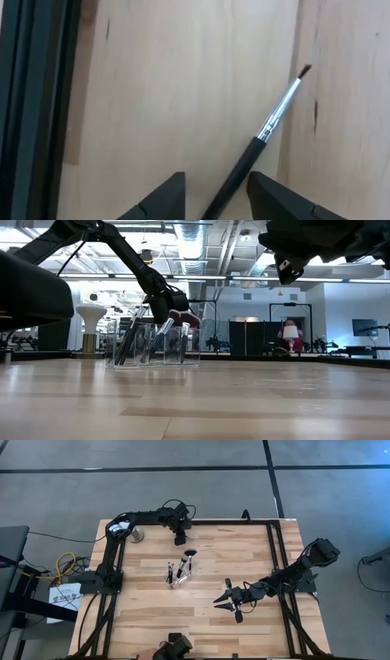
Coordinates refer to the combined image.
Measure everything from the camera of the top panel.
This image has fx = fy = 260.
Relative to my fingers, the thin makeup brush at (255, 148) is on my right.
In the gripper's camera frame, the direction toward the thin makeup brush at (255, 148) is up.
